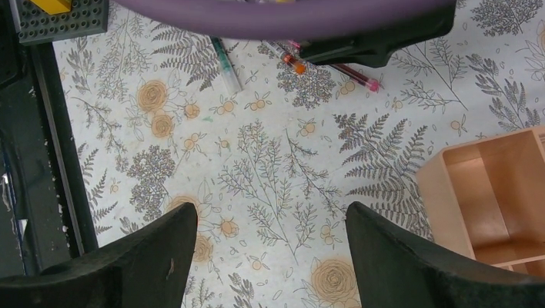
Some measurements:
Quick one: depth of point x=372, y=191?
Approximately 32.2 cm.
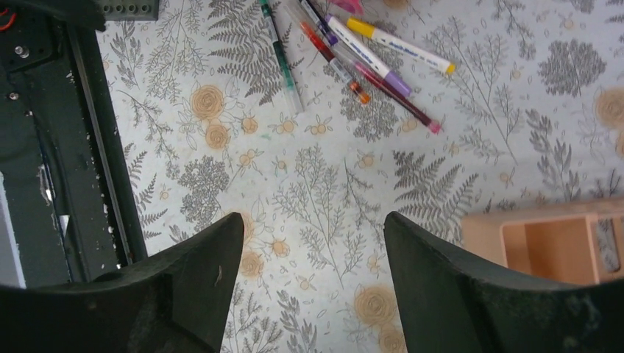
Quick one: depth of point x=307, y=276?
Approximately 34.3 cm.
